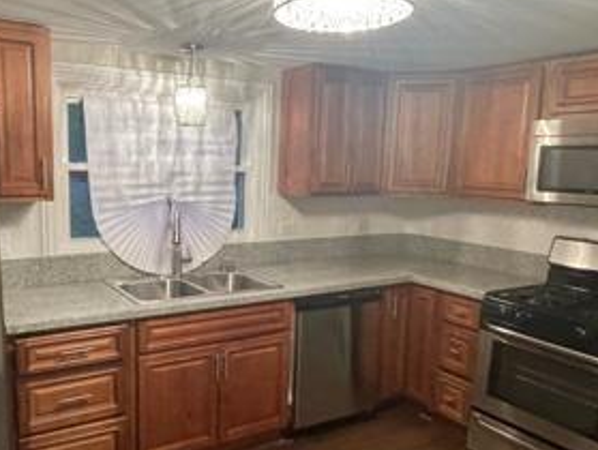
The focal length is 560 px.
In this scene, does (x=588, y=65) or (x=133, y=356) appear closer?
(x=133, y=356)

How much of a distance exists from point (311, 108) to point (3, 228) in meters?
1.90

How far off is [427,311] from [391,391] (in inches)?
22.2

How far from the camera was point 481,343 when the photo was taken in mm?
3175

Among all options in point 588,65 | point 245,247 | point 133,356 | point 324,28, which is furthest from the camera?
point 245,247

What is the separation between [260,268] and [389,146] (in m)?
1.16

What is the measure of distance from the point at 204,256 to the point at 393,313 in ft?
4.00

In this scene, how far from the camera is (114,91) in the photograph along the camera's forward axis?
297 centimetres

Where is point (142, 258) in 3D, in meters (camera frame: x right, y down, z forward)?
(-0.92, 0.20, 3.17)

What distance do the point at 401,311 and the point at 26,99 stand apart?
2462mm

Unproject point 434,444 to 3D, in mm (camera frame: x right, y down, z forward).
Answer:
(742, 1260, 3288)

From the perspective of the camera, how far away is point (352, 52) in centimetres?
315

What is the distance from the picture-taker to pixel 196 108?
267 cm

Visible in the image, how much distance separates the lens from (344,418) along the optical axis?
3450mm

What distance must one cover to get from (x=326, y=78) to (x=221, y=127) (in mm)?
709

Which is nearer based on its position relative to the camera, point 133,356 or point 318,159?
point 133,356

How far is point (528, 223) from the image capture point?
3.73 meters

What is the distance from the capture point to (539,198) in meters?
3.18

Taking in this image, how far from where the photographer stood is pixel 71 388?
2403 mm

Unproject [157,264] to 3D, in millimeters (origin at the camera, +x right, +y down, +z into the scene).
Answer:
(-850, 239, 3230)

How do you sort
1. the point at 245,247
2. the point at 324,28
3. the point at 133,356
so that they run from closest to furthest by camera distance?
the point at 324,28 < the point at 133,356 < the point at 245,247

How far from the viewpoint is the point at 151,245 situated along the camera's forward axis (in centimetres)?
321

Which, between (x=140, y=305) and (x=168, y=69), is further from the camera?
(x=168, y=69)
